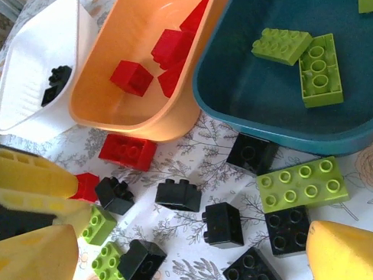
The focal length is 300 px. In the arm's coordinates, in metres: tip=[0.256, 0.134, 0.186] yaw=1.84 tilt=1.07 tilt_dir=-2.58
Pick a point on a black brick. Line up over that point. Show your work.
Black brick: at (56, 82)
Where the gripper would land: (302, 278)
Error right in the picture ~ -0.310 m
Error up in the picture ~ 0.293 m
Picture right, in the arm's axes = (cos(yaw), sin(yaw)) = (cos(1.84), sin(1.84)) = (-0.266, 0.964)
Picture up, in the arm's axes = (-sin(yaw), cos(yaw)) = (-0.964, -0.266)
Move = error right * picture right + error up * picture up = -0.310 * (-0.266, 0.964) + 0.293 * (-0.964, -0.266) = (-0.200, -0.377) m
Target = tip + move = (0.256, 0.134) + (-0.200, -0.377) = (0.056, -0.243) m
Length of the move = sqrt((-0.200)**2 + (-0.377)**2) = 0.427 m
Lined up already (within 0.02 m)? 0.427 >= 0.02, so no
